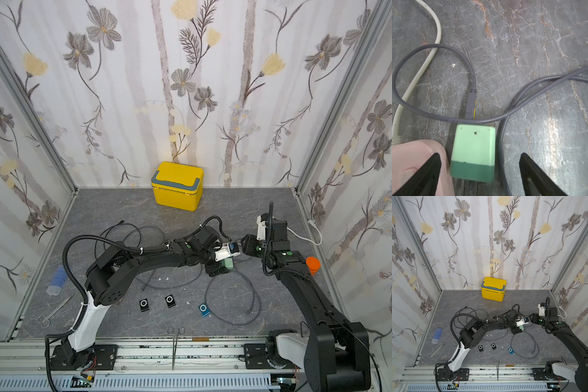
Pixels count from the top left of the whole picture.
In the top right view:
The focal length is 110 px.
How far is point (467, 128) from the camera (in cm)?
10.9
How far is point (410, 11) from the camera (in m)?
0.20
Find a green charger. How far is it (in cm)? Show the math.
Position in the image: (473, 145)
Opposite edges: (452, 151), (494, 155)
Apparent size = √((494 - 452)² + (155 - 151)²) = 42 px
Physical size ≈ 4.0 cm
Distance = focal length · physical size / apparent size = 110 · 4.0 / 42 = 10.5 cm
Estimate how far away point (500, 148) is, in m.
0.12
